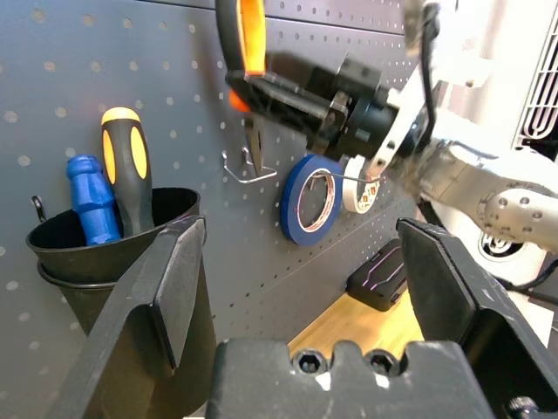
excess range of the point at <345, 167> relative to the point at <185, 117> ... 0.201 m.
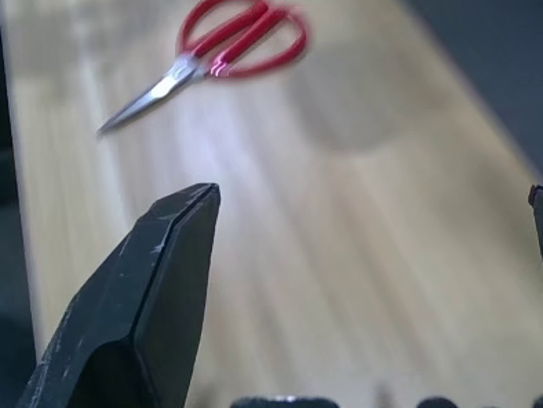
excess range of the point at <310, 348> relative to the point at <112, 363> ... 0.186 m.
